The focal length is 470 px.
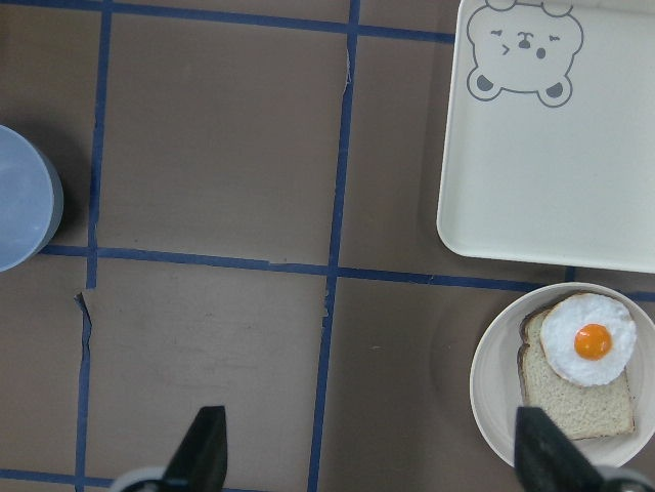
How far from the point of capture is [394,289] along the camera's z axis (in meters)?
0.481

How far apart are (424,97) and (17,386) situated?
0.504 meters

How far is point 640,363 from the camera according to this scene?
0.477 meters

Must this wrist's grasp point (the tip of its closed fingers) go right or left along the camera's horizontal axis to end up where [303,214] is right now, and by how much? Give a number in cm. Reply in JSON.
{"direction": "left", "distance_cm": 3.9}

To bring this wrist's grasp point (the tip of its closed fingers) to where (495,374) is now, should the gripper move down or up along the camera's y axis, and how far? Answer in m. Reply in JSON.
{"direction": "down", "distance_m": 0.071}

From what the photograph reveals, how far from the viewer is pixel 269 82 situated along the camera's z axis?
0.468 meters

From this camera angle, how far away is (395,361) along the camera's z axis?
1.592ft

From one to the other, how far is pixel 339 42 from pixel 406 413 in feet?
1.244

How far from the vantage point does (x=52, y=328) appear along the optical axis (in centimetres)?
47.9

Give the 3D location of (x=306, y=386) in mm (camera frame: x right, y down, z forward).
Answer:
(-24, 142, 486)

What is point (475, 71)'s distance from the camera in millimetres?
468

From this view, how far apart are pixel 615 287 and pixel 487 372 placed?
158mm

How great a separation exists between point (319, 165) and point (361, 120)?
61 mm

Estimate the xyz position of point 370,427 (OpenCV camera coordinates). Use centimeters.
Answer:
(4.2, 18.5, 48.9)

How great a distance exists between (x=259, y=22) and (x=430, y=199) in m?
0.242

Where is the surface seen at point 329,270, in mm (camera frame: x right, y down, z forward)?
(-1, 22, 479)

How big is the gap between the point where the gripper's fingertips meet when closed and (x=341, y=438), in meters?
0.357

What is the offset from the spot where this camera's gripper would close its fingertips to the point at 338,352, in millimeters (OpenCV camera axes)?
(-4, 49, 324)

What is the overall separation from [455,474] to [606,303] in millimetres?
229

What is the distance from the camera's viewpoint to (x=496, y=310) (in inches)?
19.04

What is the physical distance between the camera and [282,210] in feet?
1.560

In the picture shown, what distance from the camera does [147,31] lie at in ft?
1.522
